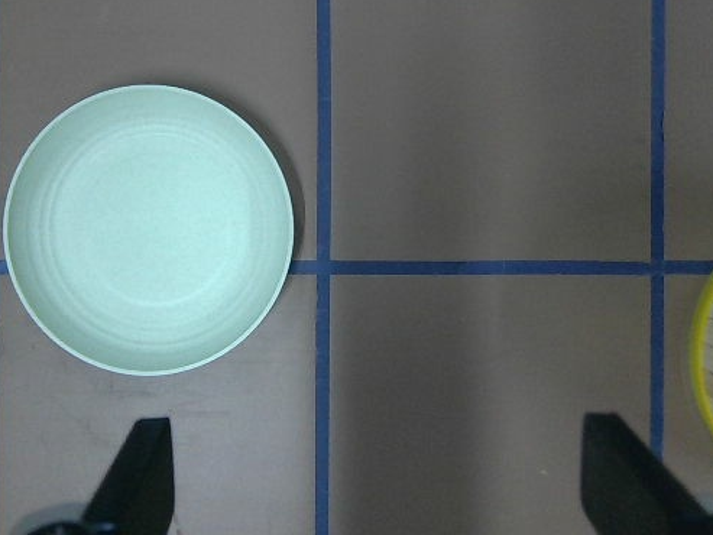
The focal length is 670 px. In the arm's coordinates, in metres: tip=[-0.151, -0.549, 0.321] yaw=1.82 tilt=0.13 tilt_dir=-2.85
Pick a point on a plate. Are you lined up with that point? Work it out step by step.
Plate: at (148, 232)
Going straight down, the gripper lands at: (340, 279)
Error right in the picture ~ -0.140 m
Error up in the picture ~ 0.036 m
Picture right, in the arm's axes = (cos(yaw), sin(yaw)) = (cos(1.82), sin(1.82)) = (-0.247, 0.969)
Picture up, in the arm's axes = (-sin(yaw), cos(yaw)) = (-0.969, -0.247)
Move = error right * picture right + error up * picture up = -0.140 * (-0.247, 0.969) + 0.036 * (-0.969, -0.247) = (0.000, -0.145) m
New position = tip + move = (-0.151, -0.549) + (0.000, -0.145) = (-0.151, -0.694) m
Length of the move = sqrt(0.000**2 + (-0.145)**2) = 0.145 m
Lined up (within 0.02 m)? 0.145 >= 0.02, so no
